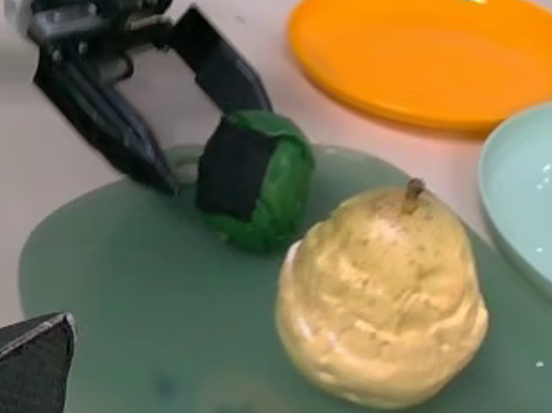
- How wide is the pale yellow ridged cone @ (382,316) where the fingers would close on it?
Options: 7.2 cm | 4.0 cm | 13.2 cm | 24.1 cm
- 7.2 cm
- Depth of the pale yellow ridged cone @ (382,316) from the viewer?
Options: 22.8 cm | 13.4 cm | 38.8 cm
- 22.8 cm
